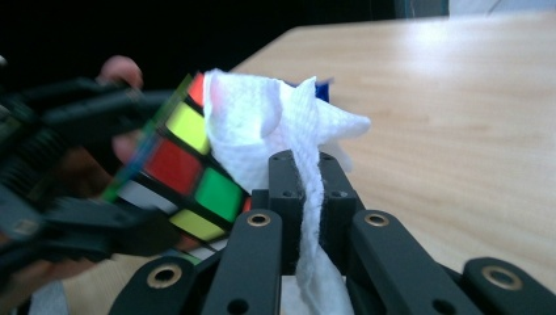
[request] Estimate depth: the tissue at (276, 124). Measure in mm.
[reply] 109
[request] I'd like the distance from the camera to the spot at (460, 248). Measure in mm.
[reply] 182
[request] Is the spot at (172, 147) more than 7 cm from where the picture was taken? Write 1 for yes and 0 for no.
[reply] 1
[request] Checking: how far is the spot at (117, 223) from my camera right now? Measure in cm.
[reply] 8.9
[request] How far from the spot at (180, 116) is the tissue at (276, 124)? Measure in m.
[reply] 0.040
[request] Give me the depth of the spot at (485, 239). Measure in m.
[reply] 0.180
